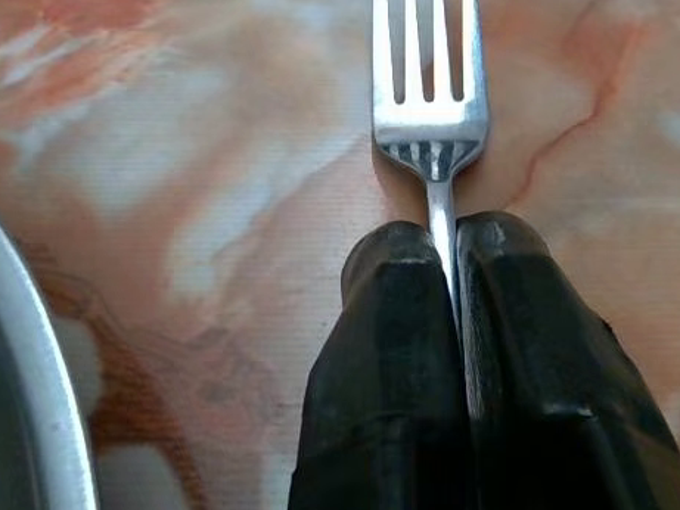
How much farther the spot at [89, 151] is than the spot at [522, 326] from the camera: 5.5 centimeters.
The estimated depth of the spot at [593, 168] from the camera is 11.9 centimeters.
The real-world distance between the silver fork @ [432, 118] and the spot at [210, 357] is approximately 6.4 centimeters.
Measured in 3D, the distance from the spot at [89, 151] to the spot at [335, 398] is 8.3 centimeters.
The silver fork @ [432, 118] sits 12.1 centimeters from the camera.
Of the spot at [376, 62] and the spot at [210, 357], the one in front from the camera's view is the spot at [210, 357].
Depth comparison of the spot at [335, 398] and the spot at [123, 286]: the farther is the spot at [123, 286].
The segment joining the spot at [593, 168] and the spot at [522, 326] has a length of 6.3 centimeters.
